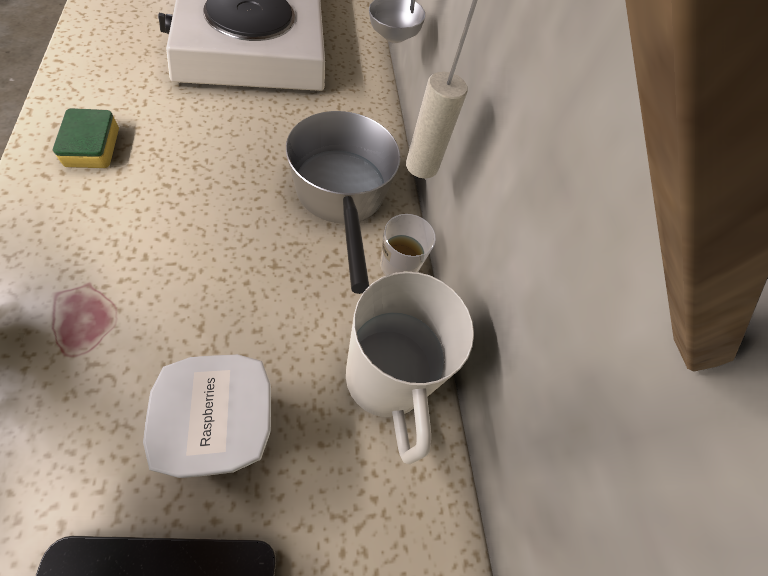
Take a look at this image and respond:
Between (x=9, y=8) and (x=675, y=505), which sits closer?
(x=675, y=505)

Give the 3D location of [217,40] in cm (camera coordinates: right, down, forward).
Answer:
(-28.4, -42.2, 70.8)

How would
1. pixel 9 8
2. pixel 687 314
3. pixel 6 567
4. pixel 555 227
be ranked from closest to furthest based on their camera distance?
pixel 687 314 < pixel 555 227 < pixel 6 567 < pixel 9 8

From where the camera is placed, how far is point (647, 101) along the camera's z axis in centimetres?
7.0

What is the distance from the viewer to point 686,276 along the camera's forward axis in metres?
0.106

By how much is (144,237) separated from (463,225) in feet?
1.471

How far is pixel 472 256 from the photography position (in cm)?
49.7

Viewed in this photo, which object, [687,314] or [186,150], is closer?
[687,314]

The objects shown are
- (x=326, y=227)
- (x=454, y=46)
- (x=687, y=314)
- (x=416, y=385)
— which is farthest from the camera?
(x=326, y=227)

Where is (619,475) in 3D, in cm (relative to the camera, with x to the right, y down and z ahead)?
(15.4, 12.3, 27.2)

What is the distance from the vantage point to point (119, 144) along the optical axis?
66.5 cm

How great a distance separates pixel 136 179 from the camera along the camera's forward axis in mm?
639

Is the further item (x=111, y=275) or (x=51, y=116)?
(x=51, y=116)

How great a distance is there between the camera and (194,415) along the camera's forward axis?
405 mm

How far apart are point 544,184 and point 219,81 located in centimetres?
65.0

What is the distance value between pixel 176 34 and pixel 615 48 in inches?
28.15

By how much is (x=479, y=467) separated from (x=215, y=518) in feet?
0.988

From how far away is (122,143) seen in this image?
0.667 m

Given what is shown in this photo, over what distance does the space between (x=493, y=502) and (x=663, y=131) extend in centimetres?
47.8

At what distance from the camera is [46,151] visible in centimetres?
63.8

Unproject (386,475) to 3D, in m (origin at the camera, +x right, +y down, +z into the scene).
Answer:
(0.003, 0.223, 0.494)

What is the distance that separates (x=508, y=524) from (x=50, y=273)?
637 mm

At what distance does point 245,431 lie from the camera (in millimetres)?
406
